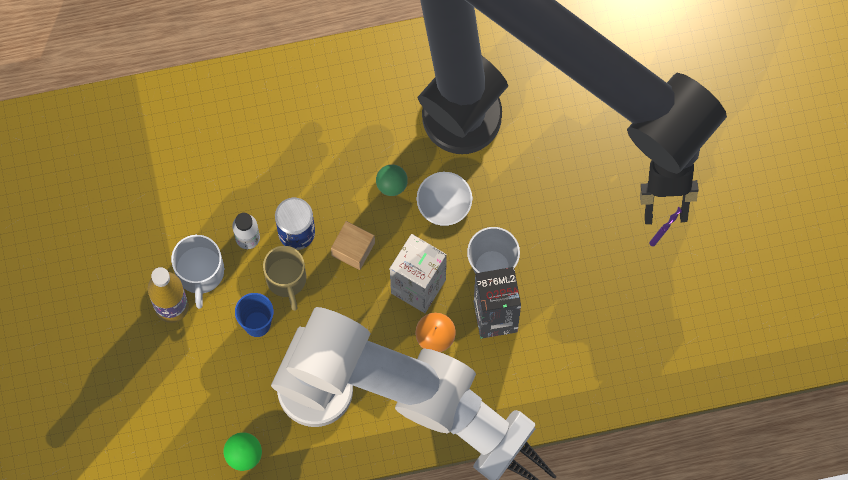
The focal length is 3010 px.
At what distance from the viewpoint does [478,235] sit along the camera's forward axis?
206.83 inches

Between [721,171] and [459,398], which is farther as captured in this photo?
[721,171]

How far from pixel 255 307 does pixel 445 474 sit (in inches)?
34.18

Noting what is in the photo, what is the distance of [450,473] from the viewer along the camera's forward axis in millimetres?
6017

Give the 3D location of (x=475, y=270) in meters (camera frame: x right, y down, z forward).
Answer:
(0.090, 0.053, 5.229)

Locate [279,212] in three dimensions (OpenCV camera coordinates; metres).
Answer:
(-0.252, -0.048, 5.246)

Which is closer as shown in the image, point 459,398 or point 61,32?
point 459,398

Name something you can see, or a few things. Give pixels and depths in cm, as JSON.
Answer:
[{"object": "block", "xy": [353, 245], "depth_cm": 529.8}, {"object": "mug", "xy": [198, 265], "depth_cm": 534.4}]

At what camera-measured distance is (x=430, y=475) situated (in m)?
6.016

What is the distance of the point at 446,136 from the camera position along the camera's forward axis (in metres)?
5.369

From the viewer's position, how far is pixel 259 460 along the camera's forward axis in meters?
5.230

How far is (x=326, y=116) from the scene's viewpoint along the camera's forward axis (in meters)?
5.415

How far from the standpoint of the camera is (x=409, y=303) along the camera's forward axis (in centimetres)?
532.3

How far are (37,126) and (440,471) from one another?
115.9 centimetres

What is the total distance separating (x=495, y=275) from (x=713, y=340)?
45.2 cm

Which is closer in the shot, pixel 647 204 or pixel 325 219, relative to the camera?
pixel 647 204

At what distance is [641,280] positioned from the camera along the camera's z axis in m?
5.340

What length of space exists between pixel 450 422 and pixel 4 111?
1.036 metres
